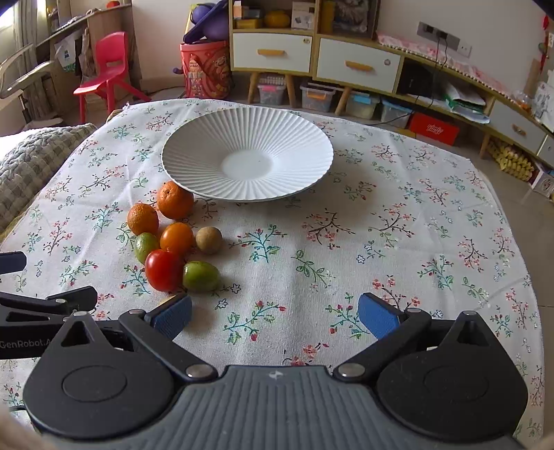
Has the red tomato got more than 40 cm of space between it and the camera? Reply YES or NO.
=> NO
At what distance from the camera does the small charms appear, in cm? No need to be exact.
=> no small charms visible
